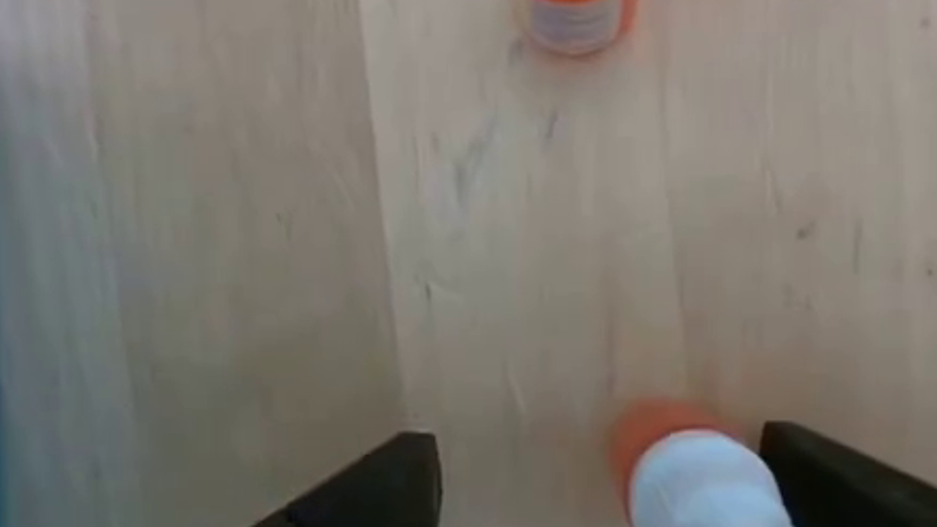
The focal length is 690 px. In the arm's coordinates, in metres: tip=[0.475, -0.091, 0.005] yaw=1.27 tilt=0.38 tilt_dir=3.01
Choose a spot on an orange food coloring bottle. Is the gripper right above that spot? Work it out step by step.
Orange food coloring bottle: at (699, 502)
Going straight down, the gripper lands at: (602, 446)
Error right in the image ≈ 0.009 m
Error up in the image ≈ 0.000 m
Image right, in the arm's axes = (cos(yaw), sin(yaw)) = (cos(1.27), sin(1.27)) = (0.296, 0.955)
Image up, in the arm's axes = (-sin(yaw), cos(yaw)) = (-0.955, 0.296)
Move = error right × image right + error up × image up = 0.009 × (0.296, 0.955) + 0.000 × (-0.955, 0.296) = (0.003, 0.009) m
Goal = tip + move = (0.475, -0.091) + (0.003, 0.009) = (0.478, -0.082) m
Distance to move = √(0.003² + 0.009²) = 0.009 m
Lined up (within 0.02 m)? 0.009 < 0.02, so yes
